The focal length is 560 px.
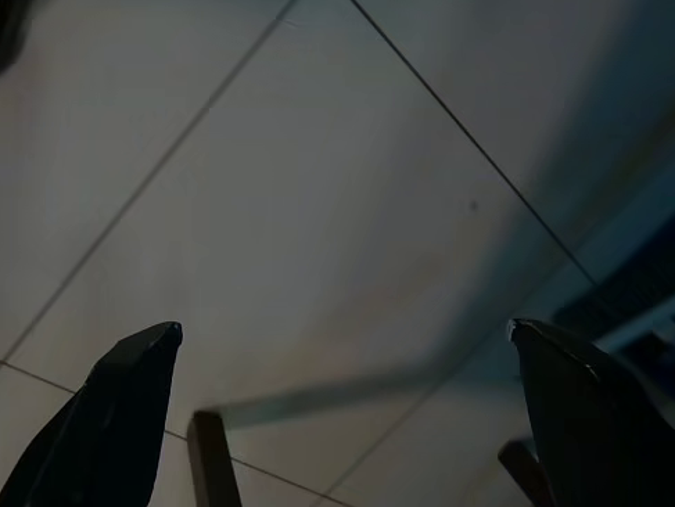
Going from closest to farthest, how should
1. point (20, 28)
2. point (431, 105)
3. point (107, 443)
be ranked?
point (107, 443) < point (20, 28) < point (431, 105)

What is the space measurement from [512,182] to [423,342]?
0.291 m

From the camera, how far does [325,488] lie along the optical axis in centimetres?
101.0

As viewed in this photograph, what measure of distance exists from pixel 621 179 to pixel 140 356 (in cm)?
97.5

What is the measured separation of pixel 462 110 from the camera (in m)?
0.772

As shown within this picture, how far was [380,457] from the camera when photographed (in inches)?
40.14

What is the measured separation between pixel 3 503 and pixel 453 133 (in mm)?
799

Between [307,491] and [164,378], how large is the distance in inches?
39.07

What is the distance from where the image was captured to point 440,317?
3.041ft

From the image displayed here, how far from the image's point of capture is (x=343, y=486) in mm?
1019

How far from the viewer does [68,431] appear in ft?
0.240

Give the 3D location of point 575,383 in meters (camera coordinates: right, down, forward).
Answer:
(0.038, 0.021, 0.093)

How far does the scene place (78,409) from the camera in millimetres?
76

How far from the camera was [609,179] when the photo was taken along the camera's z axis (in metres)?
0.917

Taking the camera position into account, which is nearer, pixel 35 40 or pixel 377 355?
pixel 35 40

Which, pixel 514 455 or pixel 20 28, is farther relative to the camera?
pixel 514 455

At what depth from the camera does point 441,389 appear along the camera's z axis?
3.265 feet

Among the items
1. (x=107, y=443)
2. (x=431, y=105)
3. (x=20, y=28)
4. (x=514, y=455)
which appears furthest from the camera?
(x=514, y=455)

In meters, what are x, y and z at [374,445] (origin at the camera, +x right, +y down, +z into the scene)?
(0.065, 0.341, 1.002)

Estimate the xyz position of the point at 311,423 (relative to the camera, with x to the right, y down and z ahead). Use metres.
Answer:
(-0.045, 0.285, 0.942)

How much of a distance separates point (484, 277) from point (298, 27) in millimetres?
496

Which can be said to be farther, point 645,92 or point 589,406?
point 645,92
